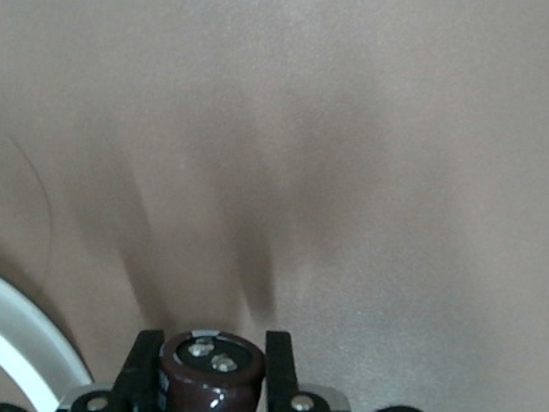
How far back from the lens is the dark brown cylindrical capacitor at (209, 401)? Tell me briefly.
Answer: 135 mm from the camera.
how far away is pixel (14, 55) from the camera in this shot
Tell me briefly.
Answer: About 159 mm.
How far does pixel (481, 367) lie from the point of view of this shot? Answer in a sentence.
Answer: It's 184 mm away.
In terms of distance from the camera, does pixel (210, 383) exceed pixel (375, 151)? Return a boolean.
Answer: False
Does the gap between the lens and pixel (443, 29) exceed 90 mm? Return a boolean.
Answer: True
